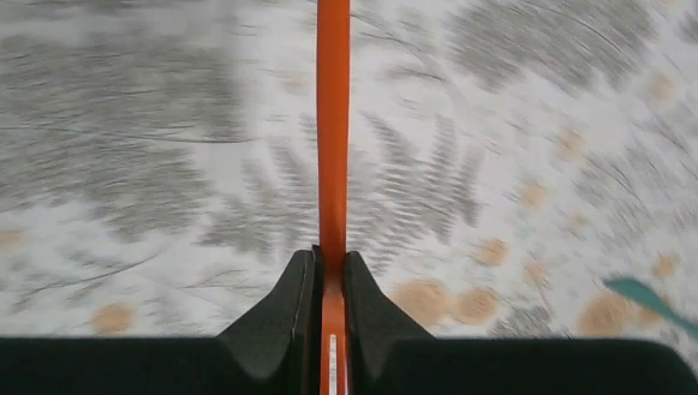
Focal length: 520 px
> Based on this photo, what's the distance between the spot at pixel (69, 201) and the orange utensil located at (333, 75)?
1) 7.8cm 2) 11.7cm 3) 17.5cm
3) 17.5cm
> i need the depth for the spot at pixel (502, 271)
1) 48.5cm 2) 22.2cm 3) 71.7cm 4) 32.8cm
4) 32.8cm
> Which is nearer in depth, the orange utensil located at (333, 75) or the spot at pixel (361, 281)?
1) the orange utensil located at (333, 75) 2) the spot at pixel (361, 281)
2) the spot at pixel (361, 281)
> checking depth order, the spot at pixel (107, 43) or the spot at pixel (488, 304) nearer the camera?
1) the spot at pixel (488, 304) 2) the spot at pixel (107, 43)
2) the spot at pixel (107, 43)
> How far does the spot at pixel (69, 201) lie from the point of view of this shot?
1) 35.3cm 2) 24.4cm
2) 24.4cm
> What's the spatial distance between the spot at pixel (502, 271) and the spot at pixel (107, 43)?
1) 25.5cm 2) 99.7cm 3) 40.2cm 4) 63.3cm
1) 25.5cm
